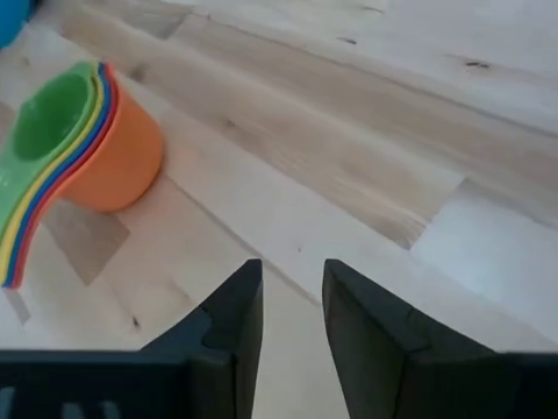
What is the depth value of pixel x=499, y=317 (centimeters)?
15.1 cm

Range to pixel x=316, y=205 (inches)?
7.9 in

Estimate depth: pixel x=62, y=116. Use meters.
0.228 m

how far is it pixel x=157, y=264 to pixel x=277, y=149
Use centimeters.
10.0 cm

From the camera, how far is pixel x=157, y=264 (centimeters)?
22.5 cm

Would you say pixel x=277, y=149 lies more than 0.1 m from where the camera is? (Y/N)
Y

